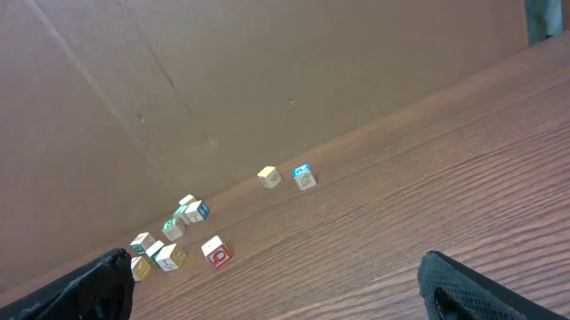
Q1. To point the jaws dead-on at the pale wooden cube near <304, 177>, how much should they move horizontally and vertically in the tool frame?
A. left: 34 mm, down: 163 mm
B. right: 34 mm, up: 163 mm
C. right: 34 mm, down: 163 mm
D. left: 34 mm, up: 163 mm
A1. C. right: 34 mm, down: 163 mm

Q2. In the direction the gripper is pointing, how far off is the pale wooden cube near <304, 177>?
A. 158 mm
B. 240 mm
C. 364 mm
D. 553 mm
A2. C. 364 mm

